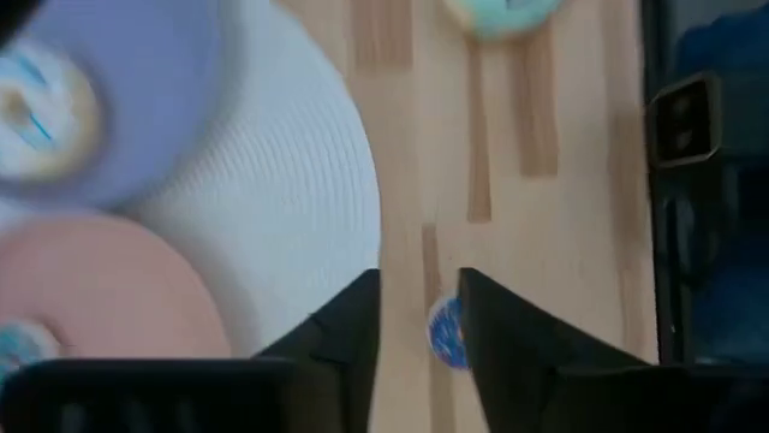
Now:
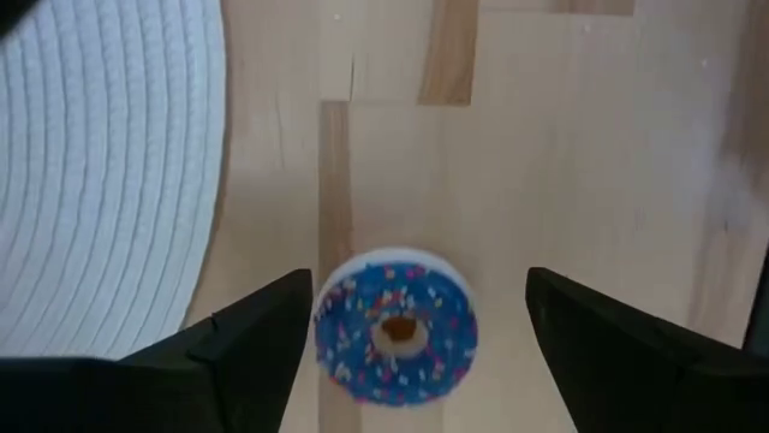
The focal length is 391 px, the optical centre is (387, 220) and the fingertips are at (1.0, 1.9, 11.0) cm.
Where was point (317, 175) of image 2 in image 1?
[422, 256]
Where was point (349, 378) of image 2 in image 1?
[449, 353]
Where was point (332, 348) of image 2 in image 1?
[439, 339]
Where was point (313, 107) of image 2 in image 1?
[419, 227]
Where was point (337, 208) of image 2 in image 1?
[432, 273]
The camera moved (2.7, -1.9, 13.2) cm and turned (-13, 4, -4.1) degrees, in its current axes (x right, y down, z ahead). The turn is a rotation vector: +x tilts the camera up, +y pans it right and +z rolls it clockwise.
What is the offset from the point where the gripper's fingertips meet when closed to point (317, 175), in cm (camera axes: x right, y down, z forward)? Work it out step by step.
In image 1: (422, 256)
Lens distortion: small
Without the rotation = (422, 256) rotated by (13, -4, 4.1) degrees = (395, 168)
Disparity in x = 395 − 317 = 78 px
Pixels from centre = 395 − 387 = 8 px
Depth = (focal length × move right − pixels from centre × move ahead) ÷ disparity = (391 × 2.7 − 8 × 13.2) ÷ 78 = (1055.7 − 105.6) ÷ 78 = 950.1 ÷ 78 = 12.2 cm
Right of the camera = (x − centre x) × depth ÷ focal length = (317 − 387) × 12.2 ÷ 391 = -2.2 cm
Down from the camera = (y − centre y) × depth ÷ focal length = (175 − 220) × 12.2 ÷ 391 = -1.4 cm
From the fingertips = (right, down, depth) − fingertips = (-2.2, -1.4, 12.2) − (1.0, 1.9, 11.0) = (-3.2, -3.3, 1.2) cm
Is that point where the fingertips would close? no
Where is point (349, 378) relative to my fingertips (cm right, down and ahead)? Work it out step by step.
In image 1: (449, 353)
Lens distortion: small
Without the rotation = (449, 353) rotated by (13, -4, 4.1) degrees = (413, 262)
Disparity in y = 262 − 378 = -116 px
Pixels from centre = 262 − 220 = 42 px
Depth = (focal length × move down − pixels from centre × move ahead) ÷ disparity = (391 × (-1.9) − 42 × 13.2) ÷ (-116) = (-742.9 − 554.4) ÷ (-116) = -1297.3 ÷ (-116) = 11.2 cm
Right of the camera = (x − centre x) × depth ÷ focal length = (349 − 387) × 11.2 ÷ 391 = -1.1 cm
Down from the camera = (y − centre y) × depth ÷ focal length = (378 − 220) × 11.2 ÷ 391 = 4.5 cm
From the fingertips = (right, down, depth) − fingertips = (-1.1, 4.5, 11.2) − (1.0, 1.9, 11.0) = (-2.1, 2.6, 0.2) cm
Is that point where the fingertips would close? no
